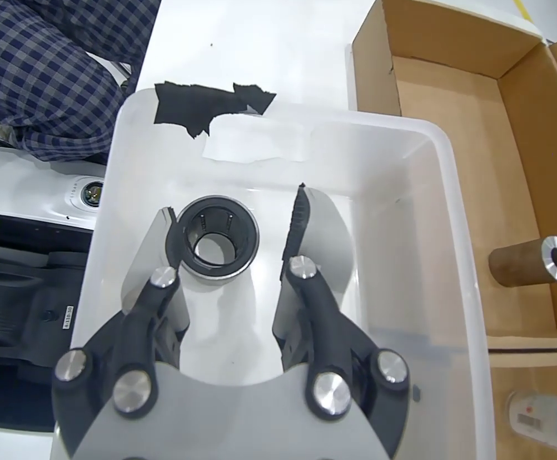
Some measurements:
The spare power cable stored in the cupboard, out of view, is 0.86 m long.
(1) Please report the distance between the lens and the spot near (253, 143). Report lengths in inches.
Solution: 7.1 inches
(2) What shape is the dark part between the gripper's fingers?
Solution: It is round and hollow, like a short tube or ring.
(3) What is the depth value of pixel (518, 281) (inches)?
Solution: 9.9 inches
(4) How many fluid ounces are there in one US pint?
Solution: There are 16 US fluid ounces in one US pint.
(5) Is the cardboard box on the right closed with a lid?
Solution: No, the cardboard box is open at the top.
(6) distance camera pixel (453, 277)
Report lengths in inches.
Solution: 6.1 inches
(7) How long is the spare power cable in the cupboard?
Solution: The spare power cable is 0.86 m long.
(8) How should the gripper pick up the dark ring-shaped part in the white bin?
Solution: Grip its outer sides gently and evenly.
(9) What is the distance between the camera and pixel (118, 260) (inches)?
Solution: 4.9 inches
